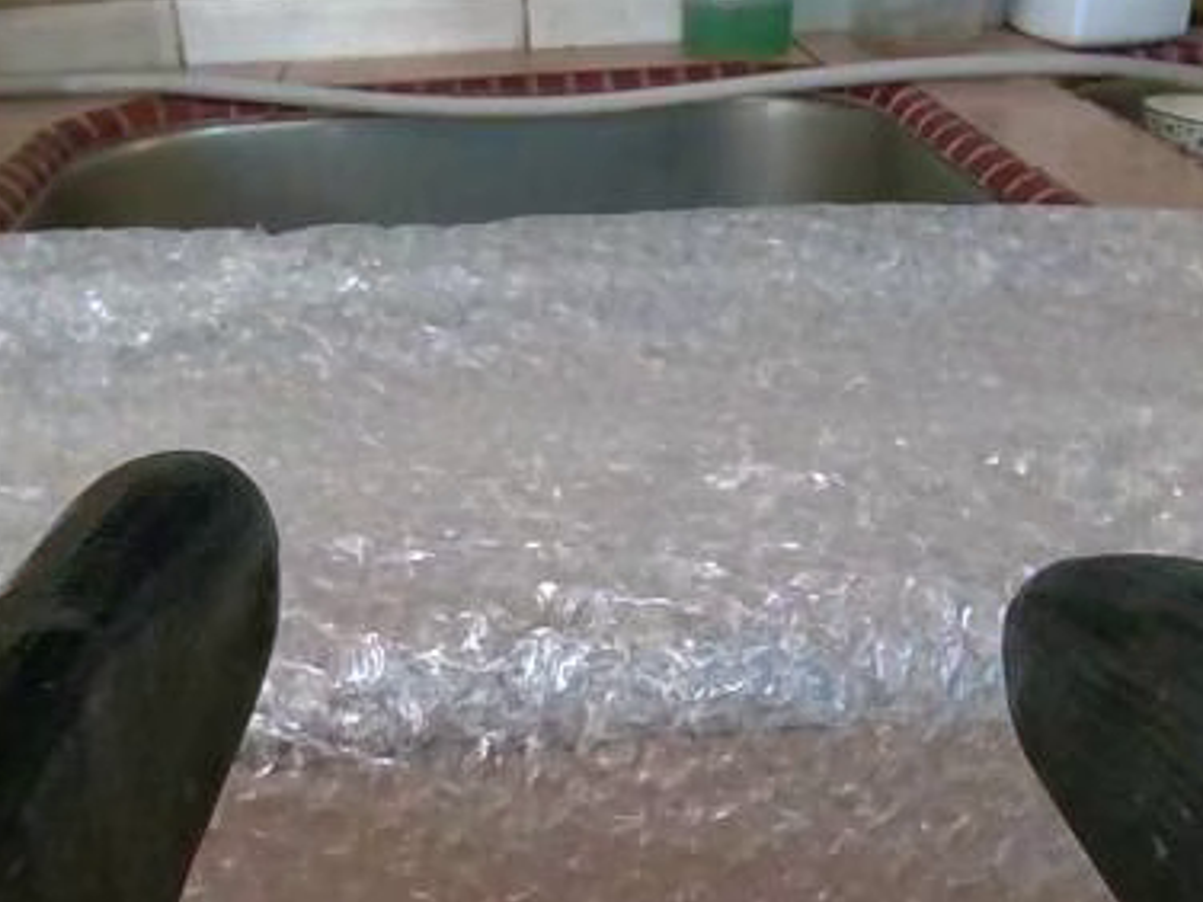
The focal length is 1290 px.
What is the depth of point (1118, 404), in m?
0.271
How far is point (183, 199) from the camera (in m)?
0.647
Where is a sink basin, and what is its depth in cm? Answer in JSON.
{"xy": [759, 151], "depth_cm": 65.9}
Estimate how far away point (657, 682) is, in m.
0.216
